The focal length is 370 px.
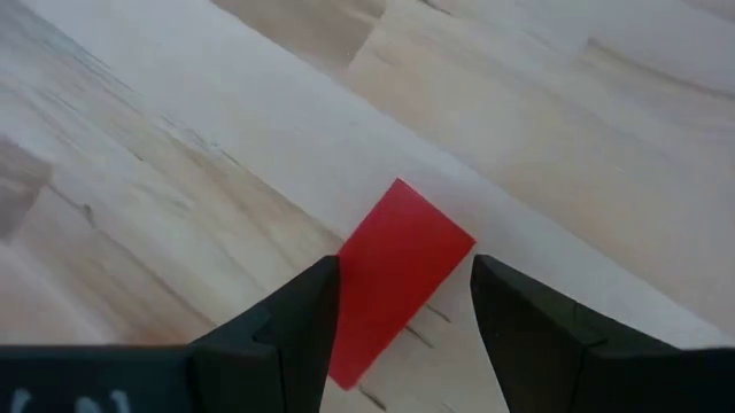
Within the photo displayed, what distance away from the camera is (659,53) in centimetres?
10.9

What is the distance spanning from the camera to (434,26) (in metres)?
0.123

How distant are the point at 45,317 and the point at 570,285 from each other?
200 millimetres

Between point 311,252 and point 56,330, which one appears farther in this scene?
point 56,330

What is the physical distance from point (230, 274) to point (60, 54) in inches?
4.71

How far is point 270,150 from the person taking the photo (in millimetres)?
133

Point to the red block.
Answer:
(391, 286)

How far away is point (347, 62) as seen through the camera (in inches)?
5.05

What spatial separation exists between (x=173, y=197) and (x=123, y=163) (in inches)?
1.07

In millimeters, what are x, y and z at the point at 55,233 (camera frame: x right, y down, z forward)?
(-131, 10, 151)

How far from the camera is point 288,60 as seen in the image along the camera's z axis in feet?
0.435

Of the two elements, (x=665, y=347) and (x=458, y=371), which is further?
(x=458, y=371)

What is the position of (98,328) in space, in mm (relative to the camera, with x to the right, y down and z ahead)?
(-109, 47, 145)

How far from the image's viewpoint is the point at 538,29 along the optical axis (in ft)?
0.382

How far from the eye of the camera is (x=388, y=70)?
0.411ft

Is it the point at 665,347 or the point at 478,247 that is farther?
the point at 478,247

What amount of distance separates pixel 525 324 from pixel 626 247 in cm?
5.8

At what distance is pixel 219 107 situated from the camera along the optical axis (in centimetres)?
13.8
